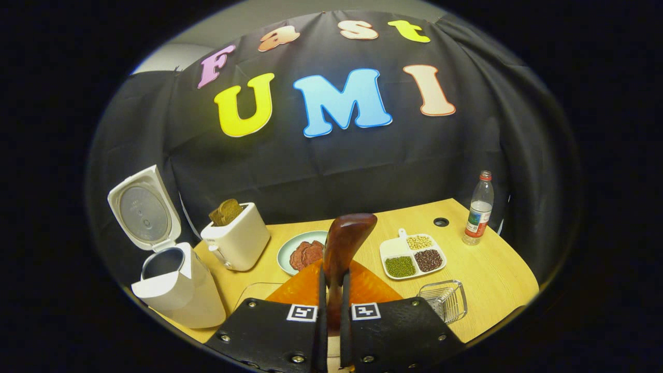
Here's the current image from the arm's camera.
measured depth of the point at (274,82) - 53.2 cm.
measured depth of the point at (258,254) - 45.6 cm.
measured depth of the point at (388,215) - 58.4 cm.
